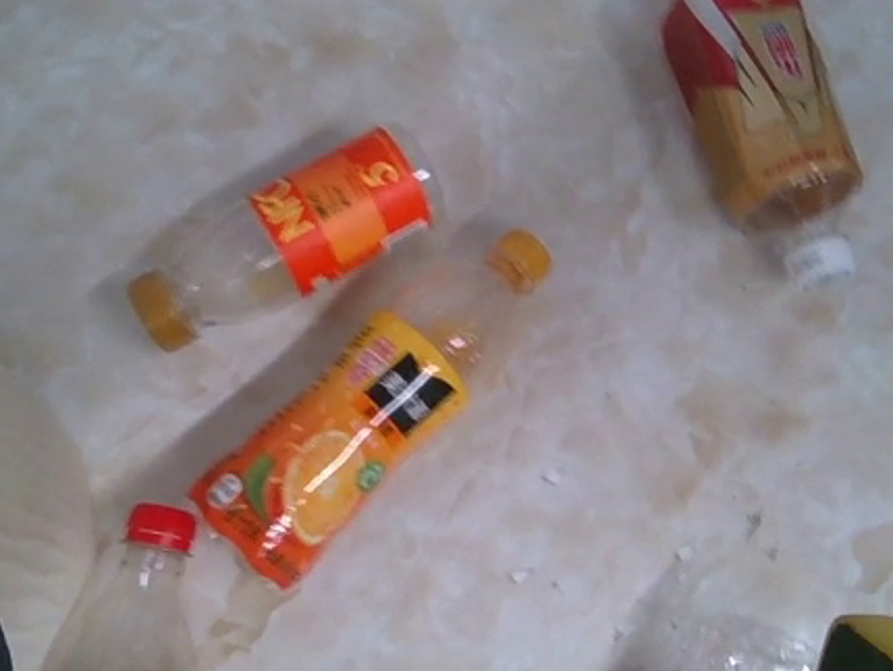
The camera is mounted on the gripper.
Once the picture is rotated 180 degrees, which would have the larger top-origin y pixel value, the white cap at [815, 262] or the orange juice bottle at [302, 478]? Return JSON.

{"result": "the white cap"}

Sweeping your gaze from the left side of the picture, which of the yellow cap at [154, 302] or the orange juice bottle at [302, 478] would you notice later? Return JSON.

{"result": "the orange juice bottle"}

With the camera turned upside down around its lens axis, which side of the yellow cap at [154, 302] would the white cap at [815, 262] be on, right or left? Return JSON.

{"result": "left"}

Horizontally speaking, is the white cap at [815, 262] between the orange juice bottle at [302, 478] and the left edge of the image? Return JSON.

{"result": "no"}

